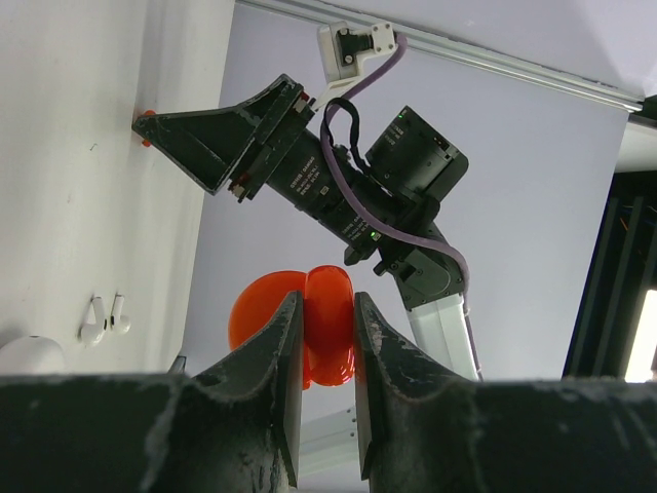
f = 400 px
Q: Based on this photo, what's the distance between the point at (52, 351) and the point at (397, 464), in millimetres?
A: 183
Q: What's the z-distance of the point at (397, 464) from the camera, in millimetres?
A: 70
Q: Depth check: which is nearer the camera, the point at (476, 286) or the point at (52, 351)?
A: point at (52, 351)
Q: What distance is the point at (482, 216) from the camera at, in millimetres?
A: 898
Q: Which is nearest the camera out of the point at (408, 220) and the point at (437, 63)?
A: point at (408, 220)
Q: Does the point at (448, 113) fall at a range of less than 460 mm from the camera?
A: No
